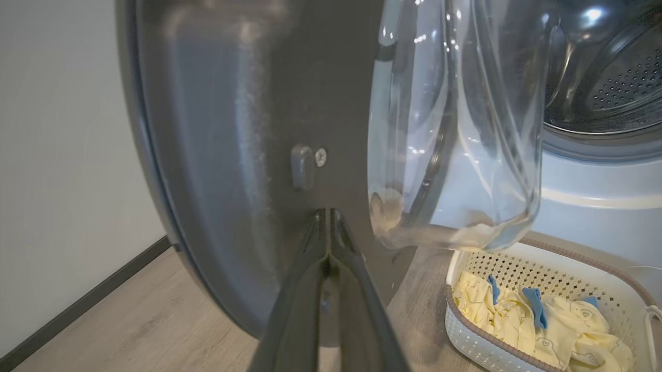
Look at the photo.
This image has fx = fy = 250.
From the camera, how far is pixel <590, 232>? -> 44.4 centimeters, roughly.
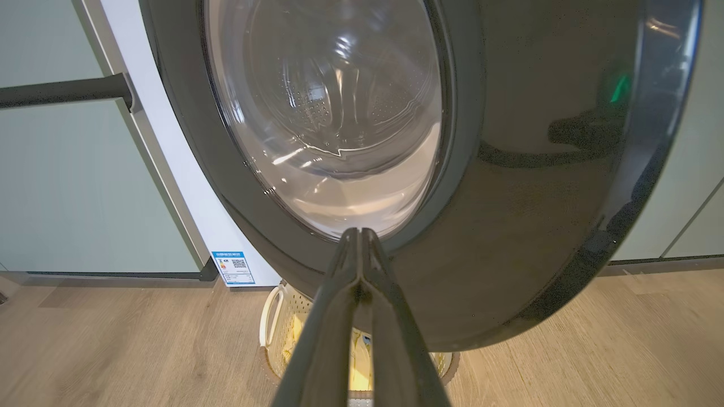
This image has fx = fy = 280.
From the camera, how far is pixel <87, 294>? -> 69.1 centimeters, roughly.
